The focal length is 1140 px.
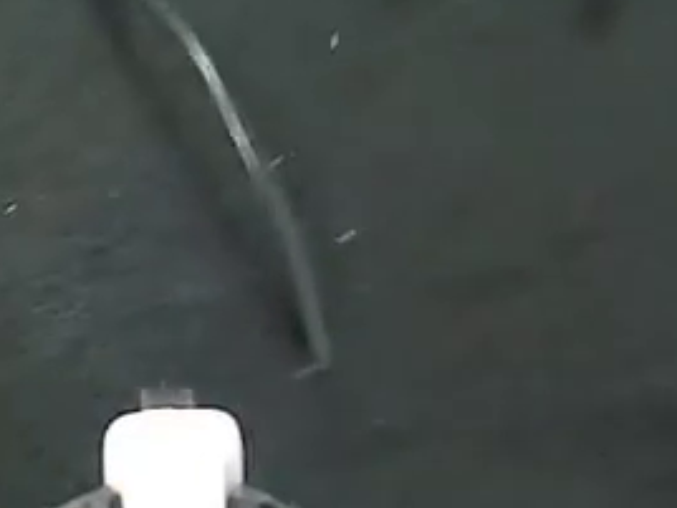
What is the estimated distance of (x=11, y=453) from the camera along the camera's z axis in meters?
0.213

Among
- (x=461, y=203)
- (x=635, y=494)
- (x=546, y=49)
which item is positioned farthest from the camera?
(x=546, y=49)

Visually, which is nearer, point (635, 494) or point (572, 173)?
point (635, 494)

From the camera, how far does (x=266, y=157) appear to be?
0.855ft

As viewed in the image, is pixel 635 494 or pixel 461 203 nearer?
pixel 635 494

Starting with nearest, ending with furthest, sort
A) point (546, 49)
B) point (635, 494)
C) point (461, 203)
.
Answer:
point (635, 494) → point (461, 203) → point (546, 49)

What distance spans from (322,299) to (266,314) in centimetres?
1.3

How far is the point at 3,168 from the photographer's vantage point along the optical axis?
0.250m

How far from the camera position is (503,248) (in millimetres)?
256

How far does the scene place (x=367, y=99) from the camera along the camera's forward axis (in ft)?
0.902

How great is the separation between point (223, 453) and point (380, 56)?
0.173 metres

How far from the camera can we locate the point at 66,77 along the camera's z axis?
266mm

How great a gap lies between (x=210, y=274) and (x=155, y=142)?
0.122ft

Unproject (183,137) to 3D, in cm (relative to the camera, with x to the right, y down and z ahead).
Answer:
(-3.5, -2.6, 26.1)

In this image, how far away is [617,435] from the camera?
23.4cm

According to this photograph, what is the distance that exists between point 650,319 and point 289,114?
0.302ft

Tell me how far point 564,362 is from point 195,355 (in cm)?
7.6

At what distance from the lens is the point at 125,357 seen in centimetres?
22.8

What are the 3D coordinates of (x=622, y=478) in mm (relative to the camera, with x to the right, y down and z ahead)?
(56, 44, 229)

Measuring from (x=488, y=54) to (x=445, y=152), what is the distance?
3.4 centimetres

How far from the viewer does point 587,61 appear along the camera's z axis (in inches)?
11.45

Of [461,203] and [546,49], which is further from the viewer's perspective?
[546,49]

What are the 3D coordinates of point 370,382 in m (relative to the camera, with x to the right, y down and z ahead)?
(0.006, 0.026, 0.233)
